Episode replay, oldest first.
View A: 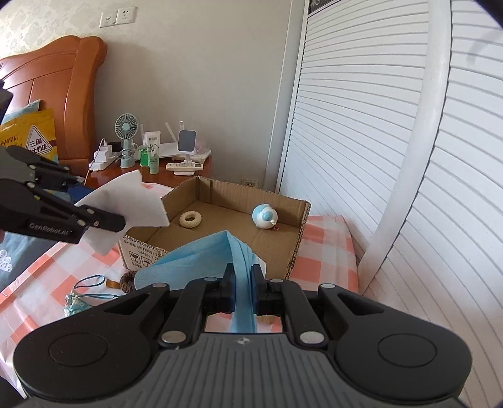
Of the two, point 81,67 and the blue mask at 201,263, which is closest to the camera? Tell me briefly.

The blue mask at 201,263, by the look of it.

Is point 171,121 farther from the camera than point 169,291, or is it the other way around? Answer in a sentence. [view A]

My answer is point 171,121.

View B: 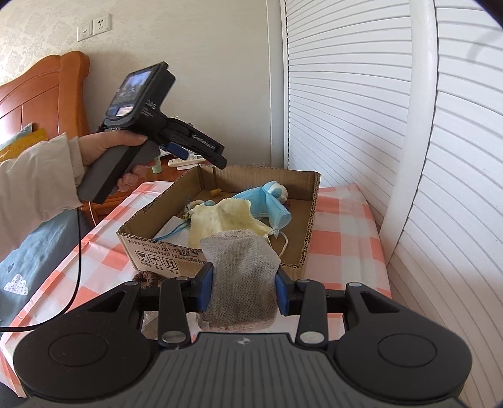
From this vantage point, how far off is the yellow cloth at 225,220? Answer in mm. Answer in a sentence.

That's 361 millimetres.

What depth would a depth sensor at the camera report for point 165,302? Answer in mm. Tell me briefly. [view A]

Estimated at 79 millimetres.

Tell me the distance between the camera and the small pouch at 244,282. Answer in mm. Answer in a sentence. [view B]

Its depth is about 123 millimetres.

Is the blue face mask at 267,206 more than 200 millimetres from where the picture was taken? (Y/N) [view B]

Y

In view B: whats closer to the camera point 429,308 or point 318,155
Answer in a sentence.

Point 429,308 is nearer the lens.

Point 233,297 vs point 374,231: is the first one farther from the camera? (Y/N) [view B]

N

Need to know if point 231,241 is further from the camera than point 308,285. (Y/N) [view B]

Y

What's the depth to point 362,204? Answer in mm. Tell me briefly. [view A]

477 millimetres, roughly.

